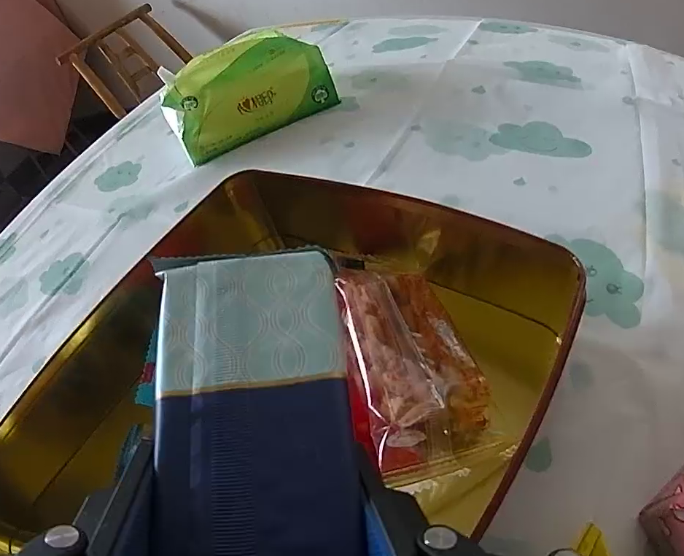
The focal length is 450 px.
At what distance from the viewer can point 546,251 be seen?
14.8 cm

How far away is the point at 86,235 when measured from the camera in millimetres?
328

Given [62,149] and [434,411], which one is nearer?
[434,411]

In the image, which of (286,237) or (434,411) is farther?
(286,237)

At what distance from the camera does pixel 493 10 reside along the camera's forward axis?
3.150 ft

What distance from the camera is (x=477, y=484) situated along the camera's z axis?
0.457 ft

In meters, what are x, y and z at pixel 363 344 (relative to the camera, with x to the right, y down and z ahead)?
(0.008, 0.023, 0.157)

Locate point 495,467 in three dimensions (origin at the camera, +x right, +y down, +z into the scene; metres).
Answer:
(0.056, 0.063, 0.140)

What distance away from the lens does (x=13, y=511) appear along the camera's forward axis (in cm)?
15.4

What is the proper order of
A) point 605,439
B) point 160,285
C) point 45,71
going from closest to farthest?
1. point 605,439
2. point 160,285
3. point 45,71

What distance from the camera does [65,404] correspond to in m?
0.173

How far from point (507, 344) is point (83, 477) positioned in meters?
0.205

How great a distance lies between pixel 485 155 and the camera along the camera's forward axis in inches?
10.68

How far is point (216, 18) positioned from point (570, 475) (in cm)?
168.2

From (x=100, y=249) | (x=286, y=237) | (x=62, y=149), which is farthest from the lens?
(x=62, y=149)

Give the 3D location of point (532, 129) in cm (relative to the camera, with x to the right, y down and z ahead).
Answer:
(13.6, -10.4, 28.2)

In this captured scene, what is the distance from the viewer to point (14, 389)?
22.8 centimetres

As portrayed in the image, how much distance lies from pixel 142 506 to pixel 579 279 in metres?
0.145

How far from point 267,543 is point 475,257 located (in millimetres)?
132

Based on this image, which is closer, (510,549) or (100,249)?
(510,549)

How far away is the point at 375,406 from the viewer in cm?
14.3

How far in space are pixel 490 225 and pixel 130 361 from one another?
17.4cm

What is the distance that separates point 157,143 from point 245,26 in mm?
1225
